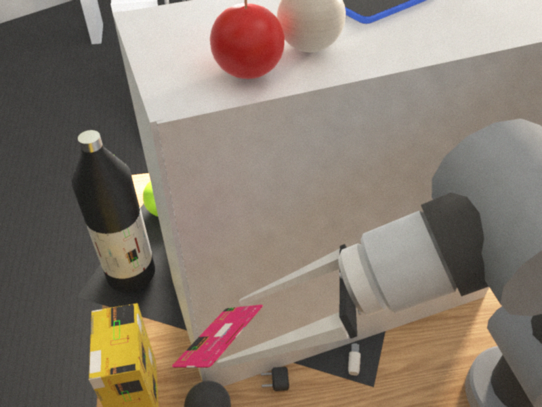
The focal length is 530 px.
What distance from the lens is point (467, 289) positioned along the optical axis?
0.41 meters

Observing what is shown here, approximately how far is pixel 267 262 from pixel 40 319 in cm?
162.9

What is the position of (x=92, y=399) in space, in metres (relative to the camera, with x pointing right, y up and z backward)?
(-0.591, -0.650, -1.766)

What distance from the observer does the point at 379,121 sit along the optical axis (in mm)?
546

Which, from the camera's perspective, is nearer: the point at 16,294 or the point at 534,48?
the point at 534,48

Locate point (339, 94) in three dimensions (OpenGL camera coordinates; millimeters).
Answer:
(64, 102, -502)

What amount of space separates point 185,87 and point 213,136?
55 millimetres

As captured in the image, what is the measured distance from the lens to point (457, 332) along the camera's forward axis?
34.76 inches

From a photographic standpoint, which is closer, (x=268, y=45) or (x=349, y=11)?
(x=268, y=45)

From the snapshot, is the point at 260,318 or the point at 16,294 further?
the point at 16,294

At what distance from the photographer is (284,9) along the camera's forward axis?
49.9 centimetres

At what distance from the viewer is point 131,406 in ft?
2.37

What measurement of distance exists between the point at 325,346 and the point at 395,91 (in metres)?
0.47

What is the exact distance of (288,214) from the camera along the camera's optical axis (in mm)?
595

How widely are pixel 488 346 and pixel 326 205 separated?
449mm

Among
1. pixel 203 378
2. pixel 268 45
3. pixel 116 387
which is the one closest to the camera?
pixel 268 45

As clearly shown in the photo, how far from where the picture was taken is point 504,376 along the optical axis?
739 millimetres

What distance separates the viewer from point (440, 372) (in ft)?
2.73

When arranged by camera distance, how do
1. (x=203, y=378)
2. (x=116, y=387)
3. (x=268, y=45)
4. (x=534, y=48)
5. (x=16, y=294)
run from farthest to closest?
(x=16, y=294)
(x=203, y=378)
(x=116, y=387)
(x=534, y=48)
(x=268, y=45)

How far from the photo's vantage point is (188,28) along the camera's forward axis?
573mm

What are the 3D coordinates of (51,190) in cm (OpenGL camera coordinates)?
(-101.9, 6.1, -247.0)

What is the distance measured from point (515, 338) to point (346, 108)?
0.40 m

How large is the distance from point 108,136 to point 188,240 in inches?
92.31
